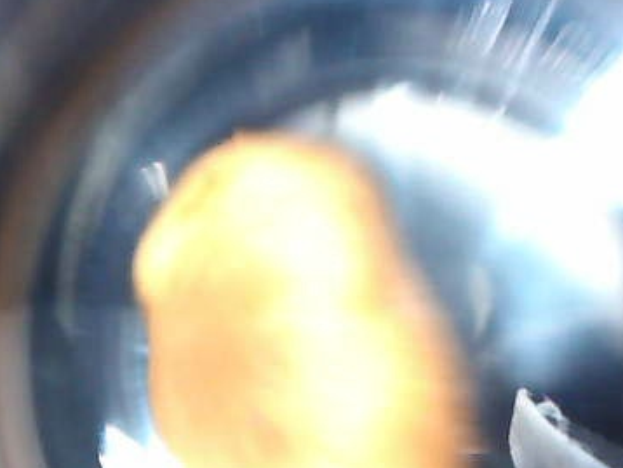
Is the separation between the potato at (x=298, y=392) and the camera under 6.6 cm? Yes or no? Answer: no
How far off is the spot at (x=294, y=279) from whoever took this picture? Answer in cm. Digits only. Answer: 16.1
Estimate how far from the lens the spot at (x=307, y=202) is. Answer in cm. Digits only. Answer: 16.5
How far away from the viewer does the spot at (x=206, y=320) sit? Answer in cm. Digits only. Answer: 16.6
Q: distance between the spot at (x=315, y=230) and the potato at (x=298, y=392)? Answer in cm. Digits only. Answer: 3.4
